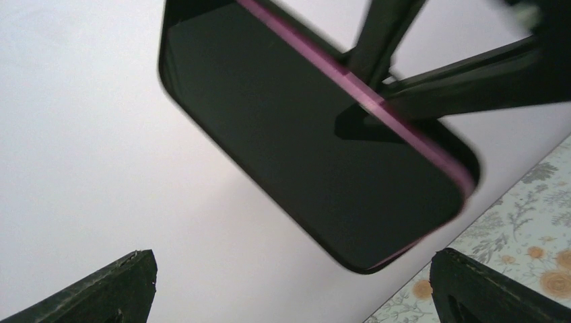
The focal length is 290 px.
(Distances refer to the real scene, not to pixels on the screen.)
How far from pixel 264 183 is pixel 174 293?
0.394 m

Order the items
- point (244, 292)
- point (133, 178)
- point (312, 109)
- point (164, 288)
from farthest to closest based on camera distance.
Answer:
point (244, 292) > point (164, 288) > point (133, 178) > point (312, 109)

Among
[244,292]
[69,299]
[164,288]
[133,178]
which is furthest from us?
[244,292]

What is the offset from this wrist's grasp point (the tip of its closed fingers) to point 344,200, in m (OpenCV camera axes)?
(0.023, -0.018, 0.029)

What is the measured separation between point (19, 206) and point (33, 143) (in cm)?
8.7

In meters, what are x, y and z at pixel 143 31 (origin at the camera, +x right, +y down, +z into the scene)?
(-0.182, -0.163, 0.366)

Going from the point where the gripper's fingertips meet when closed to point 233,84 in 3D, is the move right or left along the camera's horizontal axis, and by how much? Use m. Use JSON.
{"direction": "left", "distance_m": 0.026}

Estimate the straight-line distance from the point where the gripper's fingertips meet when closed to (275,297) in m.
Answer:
0.441

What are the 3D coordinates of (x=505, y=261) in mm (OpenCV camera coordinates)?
(341, 157, 449)

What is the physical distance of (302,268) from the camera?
1.607ft

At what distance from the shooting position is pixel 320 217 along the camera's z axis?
136 millimetres

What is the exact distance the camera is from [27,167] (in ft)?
1.211

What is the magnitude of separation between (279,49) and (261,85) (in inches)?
0.71

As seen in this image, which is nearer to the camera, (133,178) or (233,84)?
(233,84)

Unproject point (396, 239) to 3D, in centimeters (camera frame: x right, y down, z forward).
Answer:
(4.5, 3.2, 11.9)

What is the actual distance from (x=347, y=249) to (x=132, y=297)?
0.089m

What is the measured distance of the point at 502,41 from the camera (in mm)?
483

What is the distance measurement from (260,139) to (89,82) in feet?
1.114

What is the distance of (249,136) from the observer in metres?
0.141

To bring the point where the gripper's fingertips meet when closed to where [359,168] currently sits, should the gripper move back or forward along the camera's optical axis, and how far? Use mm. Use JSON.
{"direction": "forward", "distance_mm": 18}

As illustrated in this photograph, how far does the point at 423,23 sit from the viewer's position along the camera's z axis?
448 mm

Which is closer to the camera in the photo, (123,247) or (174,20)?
(174,20)

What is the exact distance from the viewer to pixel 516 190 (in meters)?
0.533

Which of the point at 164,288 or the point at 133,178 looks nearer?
the point at 133,178

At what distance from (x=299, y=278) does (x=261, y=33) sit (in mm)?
457

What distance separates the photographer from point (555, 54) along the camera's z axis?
2.40 inches

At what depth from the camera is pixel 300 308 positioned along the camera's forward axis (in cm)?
50.6
